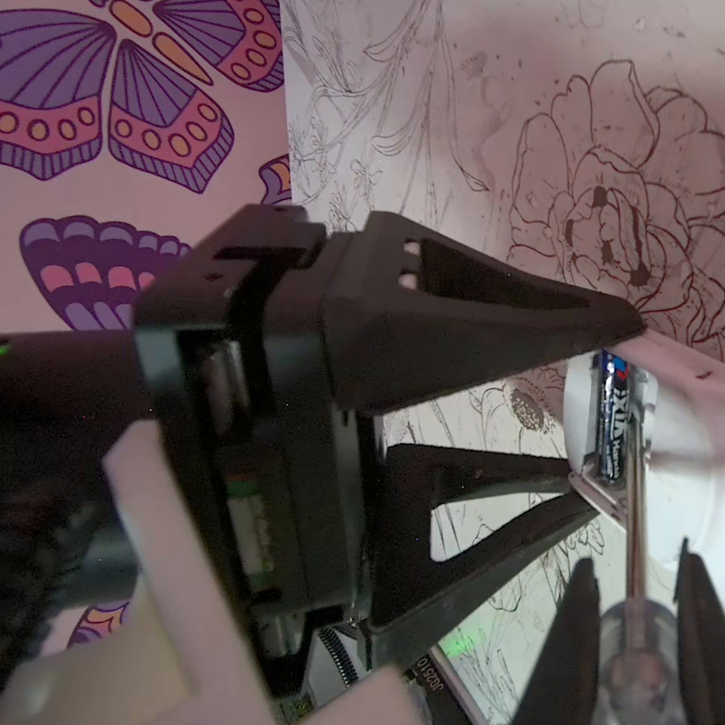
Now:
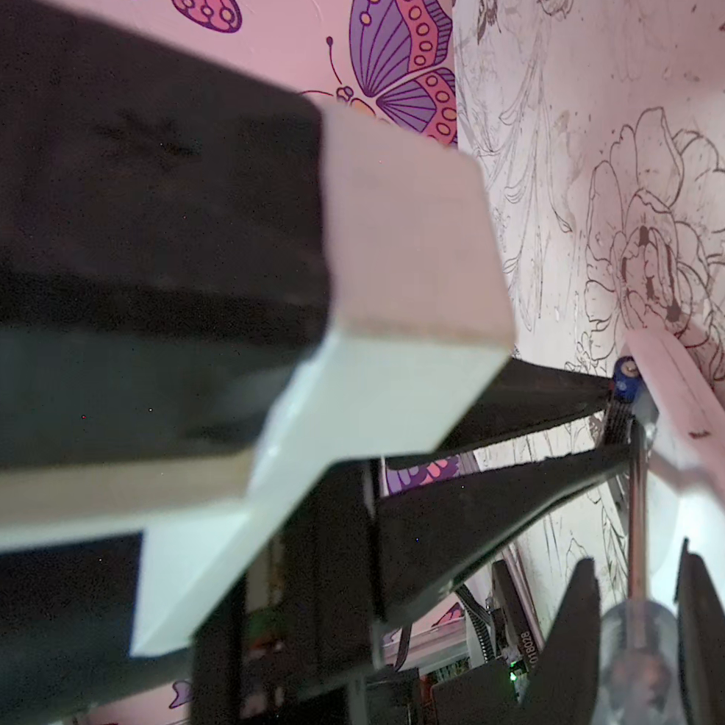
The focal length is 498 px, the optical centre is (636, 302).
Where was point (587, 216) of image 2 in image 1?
[514, 174]
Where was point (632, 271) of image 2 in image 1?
[582, 235]
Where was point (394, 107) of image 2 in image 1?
[180, 20]
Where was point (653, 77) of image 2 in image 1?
[618, 27]
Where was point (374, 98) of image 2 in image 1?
[149, 4]
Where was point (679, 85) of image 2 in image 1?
[655, 39]
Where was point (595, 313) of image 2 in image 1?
hidden
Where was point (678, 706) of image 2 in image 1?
on the gripper
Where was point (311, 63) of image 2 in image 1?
out of view
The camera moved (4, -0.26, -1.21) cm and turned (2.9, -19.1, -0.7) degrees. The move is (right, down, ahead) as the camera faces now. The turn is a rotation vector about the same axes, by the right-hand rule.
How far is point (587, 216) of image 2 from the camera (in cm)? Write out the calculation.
Same point in image 1: (514, 174)
Lens distortion: small, but non-square pixels can throw off triangulation
Depth by eye: about 21.3 cm
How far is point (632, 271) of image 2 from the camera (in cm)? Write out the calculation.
Same point in image 1: (582, 235)
Lens distortion: small
With the camera's turn undone = (582, 235) rotated by (-2.9, 19.1, 0.7) degrees = (751, 260)
Parallax in x = 751 - 632 = 119 px
Pixels from centre = 751 - 636 = 115 px
Depth = (focal length * move right - pixels from centre * move ahead) / parallax = (498 * 4 - 115 * (-1.21)) / 119 = (1992 - (-139.15)) / 119 = 2131.15 / 119 = 17.9 cm
